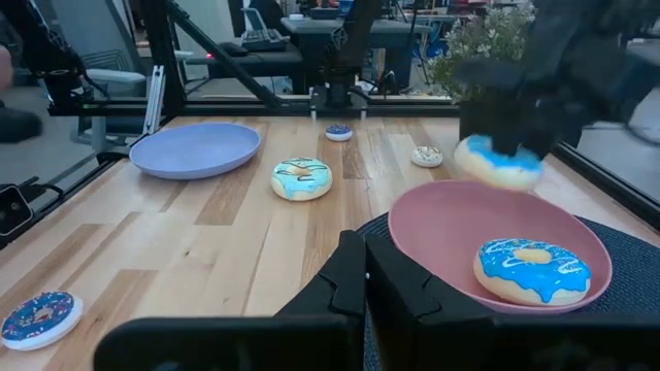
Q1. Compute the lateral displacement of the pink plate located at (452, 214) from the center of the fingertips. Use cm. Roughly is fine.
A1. 13 cm right.

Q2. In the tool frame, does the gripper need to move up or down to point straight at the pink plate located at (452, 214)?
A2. Down.

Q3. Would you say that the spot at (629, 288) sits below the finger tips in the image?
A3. Yes.

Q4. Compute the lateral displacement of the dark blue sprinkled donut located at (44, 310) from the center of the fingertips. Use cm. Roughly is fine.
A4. 23 cm left.

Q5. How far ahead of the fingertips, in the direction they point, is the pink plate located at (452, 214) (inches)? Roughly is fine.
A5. Approximately 10 in.

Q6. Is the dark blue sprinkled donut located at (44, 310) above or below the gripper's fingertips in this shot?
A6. Below.

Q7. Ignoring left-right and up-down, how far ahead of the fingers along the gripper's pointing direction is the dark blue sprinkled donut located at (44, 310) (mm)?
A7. Approximately 107 mm.

